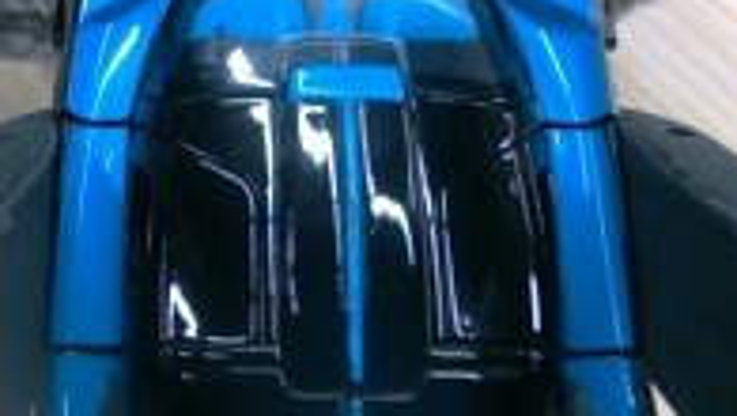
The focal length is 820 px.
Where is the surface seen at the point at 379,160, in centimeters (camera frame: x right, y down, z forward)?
(0.1, -0.5, 8.0)

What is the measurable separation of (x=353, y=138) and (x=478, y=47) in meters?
0.02

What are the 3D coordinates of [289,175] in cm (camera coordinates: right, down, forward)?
(-0.8, -0.3, 7.9)

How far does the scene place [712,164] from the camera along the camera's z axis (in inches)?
3.24

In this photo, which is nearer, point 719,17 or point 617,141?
point 617,141

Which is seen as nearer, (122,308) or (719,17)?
(122,308)

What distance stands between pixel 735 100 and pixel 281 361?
161mm

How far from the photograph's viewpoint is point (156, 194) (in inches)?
3.17

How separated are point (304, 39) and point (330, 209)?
17 mm

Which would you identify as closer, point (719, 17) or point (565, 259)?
point (565, 259)

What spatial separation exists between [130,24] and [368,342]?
3.9 cm

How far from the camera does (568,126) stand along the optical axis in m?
0.09

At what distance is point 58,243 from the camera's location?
0.256ft

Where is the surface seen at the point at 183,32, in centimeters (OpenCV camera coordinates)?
(-1.9, -1.8, 8.1)

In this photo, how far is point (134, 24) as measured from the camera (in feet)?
0.26

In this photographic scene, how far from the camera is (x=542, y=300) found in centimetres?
8.4

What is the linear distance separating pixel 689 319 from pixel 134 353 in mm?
51

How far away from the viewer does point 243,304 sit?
3.11 inches

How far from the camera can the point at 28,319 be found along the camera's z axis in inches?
2.90

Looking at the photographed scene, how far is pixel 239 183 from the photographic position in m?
0.08

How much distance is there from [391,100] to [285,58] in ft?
0.04
